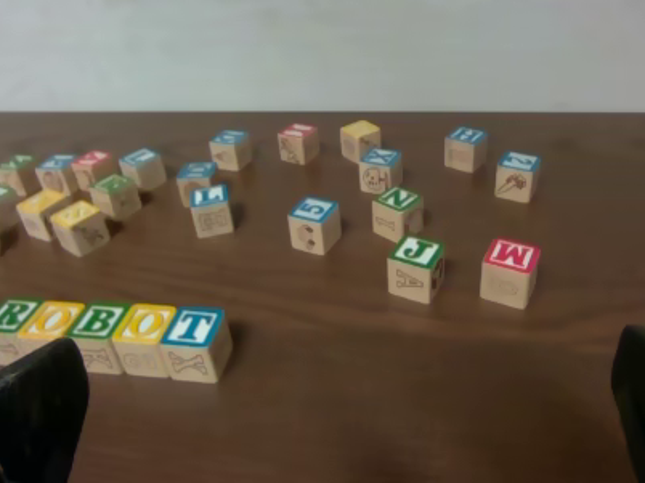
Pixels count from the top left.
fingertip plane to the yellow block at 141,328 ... 17.0 centimeters.
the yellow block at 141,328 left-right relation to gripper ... Left.
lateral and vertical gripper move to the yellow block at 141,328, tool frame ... Left 11.6 centimeters and down 12.7 centimeters.
